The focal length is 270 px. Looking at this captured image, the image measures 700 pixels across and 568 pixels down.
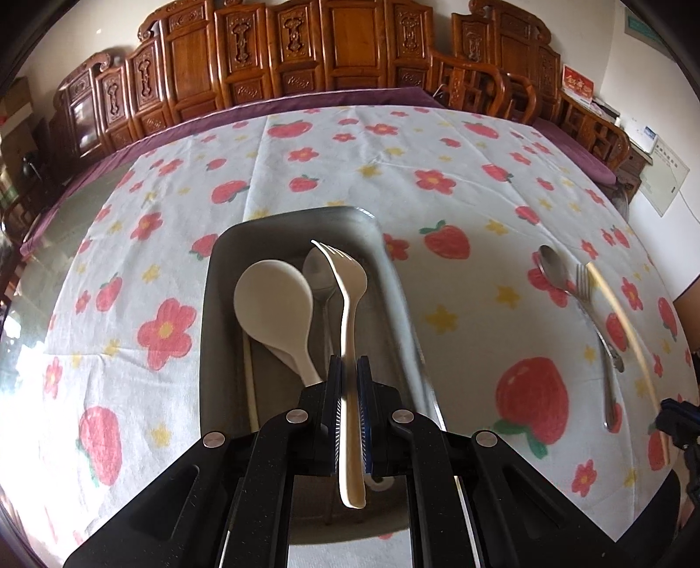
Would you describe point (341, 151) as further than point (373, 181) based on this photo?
Yes

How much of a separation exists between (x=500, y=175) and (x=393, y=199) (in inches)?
7.77

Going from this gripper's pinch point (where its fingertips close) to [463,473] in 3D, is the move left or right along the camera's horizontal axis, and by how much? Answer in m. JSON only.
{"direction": "right", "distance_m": 0.034}

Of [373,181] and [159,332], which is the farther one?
[373,181]

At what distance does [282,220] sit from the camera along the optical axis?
0.639 ft

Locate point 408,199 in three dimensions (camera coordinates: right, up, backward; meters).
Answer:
(0.066, 0.111, -0.285)

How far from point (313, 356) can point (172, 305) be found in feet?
0.483

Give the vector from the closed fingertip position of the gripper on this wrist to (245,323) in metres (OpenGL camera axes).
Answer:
(-0.071, 0.017, -0.043)

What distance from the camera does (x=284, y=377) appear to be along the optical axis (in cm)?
18.0

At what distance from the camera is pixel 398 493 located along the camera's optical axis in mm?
137

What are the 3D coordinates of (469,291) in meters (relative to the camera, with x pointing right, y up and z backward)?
(0.105, 0.005, -0.219)

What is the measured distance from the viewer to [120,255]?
0.253m

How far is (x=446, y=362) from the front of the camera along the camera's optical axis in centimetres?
18.7

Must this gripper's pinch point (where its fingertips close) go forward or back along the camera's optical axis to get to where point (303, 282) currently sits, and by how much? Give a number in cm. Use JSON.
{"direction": "forward", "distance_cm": 5.1}

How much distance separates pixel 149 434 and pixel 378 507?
0.593ft

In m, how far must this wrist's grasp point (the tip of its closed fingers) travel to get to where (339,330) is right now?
0.069

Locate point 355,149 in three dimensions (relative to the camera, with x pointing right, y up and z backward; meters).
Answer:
(0.009, 0.214, -0.349)

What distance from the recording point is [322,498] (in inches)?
5.37

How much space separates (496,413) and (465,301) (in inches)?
3.81

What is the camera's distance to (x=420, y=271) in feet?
0.754

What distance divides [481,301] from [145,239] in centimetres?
38.5

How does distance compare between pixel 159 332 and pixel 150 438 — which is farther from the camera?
pixel 159 332

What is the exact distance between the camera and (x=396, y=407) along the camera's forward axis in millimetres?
85

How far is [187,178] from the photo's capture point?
332mm

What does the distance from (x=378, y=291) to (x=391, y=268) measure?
5.4 centimetres

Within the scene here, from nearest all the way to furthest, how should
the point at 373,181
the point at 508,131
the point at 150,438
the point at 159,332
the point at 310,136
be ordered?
the point at 150,438, the point at 159,332, the point at 373,181, the point at 310,136, the point at 508,131

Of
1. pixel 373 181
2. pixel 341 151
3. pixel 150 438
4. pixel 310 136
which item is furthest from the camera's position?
pixel 310 136
